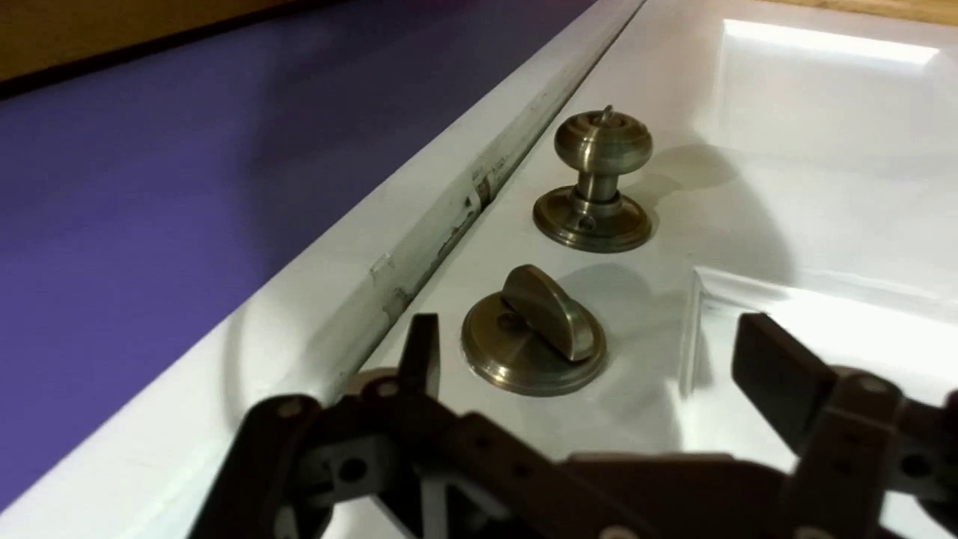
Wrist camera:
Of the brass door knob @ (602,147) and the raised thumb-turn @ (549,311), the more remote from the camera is the brass door knob.
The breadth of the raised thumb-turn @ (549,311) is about 2.0 centimeters.
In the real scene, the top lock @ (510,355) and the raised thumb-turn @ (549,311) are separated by 2.4 centimeters, point to point.
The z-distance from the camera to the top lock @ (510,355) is 22.0 centimeters.
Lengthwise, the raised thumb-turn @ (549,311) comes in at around 4.9 centimeters.
